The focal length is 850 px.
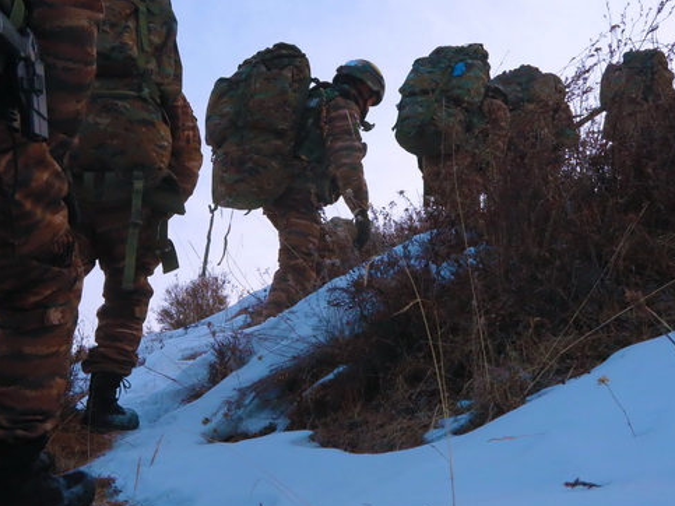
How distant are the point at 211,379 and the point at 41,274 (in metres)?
2.50

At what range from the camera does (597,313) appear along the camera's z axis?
311 cm

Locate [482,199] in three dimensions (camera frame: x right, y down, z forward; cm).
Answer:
(63, -24, 391)

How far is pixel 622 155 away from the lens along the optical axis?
144 inches

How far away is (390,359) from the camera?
341cm

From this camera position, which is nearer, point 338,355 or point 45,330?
point 45,330

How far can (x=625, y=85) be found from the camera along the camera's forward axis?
4155 millimetres

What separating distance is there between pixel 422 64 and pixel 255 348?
207 inches

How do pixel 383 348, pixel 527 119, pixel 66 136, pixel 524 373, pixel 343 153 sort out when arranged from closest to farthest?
pixel 66 136 < pixel 524 373 < pixel 383 348 < pixel 527 119 < pixel 343 153

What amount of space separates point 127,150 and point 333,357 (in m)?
1.27

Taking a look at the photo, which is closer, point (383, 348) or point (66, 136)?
point (66, 136)

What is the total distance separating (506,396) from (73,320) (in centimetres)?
135

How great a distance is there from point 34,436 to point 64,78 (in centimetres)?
102

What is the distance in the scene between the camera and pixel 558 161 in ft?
12.7

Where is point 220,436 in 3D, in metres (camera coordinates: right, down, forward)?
(-0.49, 0.76, 3.56)

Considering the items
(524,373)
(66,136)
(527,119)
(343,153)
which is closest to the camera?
(66,136)

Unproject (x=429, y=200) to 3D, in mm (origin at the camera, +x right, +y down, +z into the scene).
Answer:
(471, -279, 4581)

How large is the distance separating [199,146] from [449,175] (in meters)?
1.25

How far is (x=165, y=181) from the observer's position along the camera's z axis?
3.98 m

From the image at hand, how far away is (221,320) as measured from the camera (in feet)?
25.4

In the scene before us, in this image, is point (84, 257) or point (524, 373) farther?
point (84, 257)

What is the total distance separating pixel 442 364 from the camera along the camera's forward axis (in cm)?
294

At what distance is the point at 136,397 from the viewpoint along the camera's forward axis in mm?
4903
